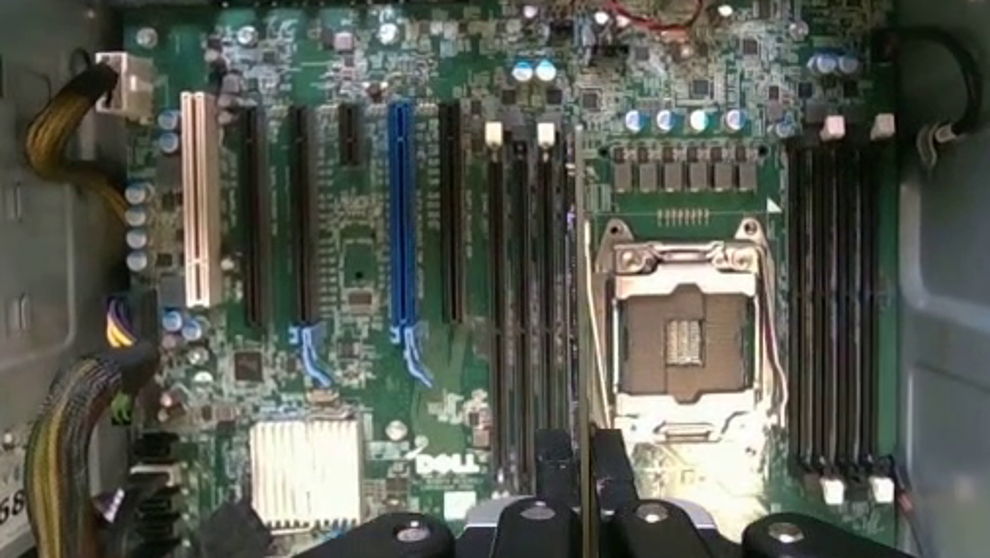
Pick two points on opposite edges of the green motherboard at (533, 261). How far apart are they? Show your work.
Actual size ≈ 31.3 cm
Opposite edges: (133, 268), (892, 256)
Size in pixels = sqrt((892 - 133)^2 + (268 - 256)^2) = 759 px
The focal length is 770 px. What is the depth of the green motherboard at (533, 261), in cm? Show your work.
Distance = focal length * actual size / size in pixels = 770 * 31.3 / 759 = 31.8 cm
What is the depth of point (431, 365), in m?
0.322
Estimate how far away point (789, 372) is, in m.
0.322
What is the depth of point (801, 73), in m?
0.321
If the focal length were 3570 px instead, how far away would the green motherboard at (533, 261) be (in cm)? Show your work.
Distance = focal length * actual size / size in pixels = 3570 * 31.3 / 759 = 147.2 cm
